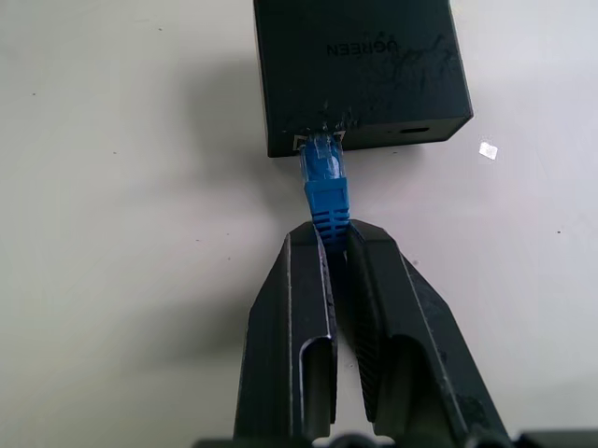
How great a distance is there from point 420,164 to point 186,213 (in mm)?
70

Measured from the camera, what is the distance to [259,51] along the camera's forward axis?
89mm

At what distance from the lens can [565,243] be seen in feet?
0.36

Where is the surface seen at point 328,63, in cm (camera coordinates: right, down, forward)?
(0.8, -3.9, 8.8)

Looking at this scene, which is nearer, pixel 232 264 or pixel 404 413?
pixel 404 413

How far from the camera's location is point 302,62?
0.288 feet

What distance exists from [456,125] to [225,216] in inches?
2.58

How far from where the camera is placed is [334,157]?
0.09m

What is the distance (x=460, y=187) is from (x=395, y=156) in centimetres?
2.2

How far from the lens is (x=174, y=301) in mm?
97

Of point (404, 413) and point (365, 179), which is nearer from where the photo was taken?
point (404, 413)

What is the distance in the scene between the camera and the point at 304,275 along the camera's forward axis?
70 mm

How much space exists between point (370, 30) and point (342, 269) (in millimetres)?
59

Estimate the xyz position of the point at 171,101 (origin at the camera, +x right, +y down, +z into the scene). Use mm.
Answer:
(-37, -37, 109)

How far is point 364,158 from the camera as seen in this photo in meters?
0.11

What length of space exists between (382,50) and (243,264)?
6.5 centimetres

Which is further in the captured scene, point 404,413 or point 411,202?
point 411,202

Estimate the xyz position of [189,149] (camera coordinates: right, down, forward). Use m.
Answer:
(-0.031, -0.022, 0.106)

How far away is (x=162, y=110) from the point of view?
0.356ft

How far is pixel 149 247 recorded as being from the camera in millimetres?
100

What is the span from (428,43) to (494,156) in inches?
1.75
